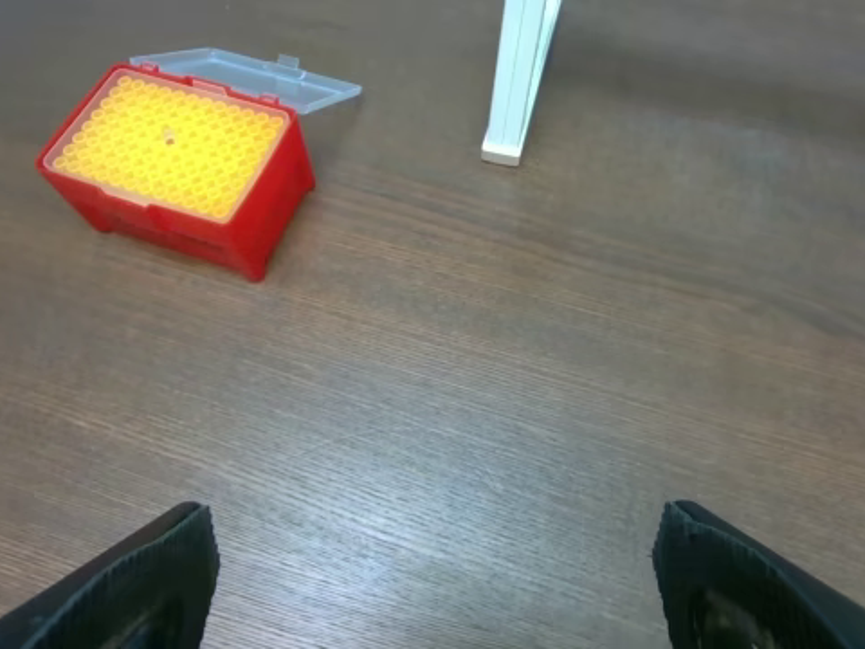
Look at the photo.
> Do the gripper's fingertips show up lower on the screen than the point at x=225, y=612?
no
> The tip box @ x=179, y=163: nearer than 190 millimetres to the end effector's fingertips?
no
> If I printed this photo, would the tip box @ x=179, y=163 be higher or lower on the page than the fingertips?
higher
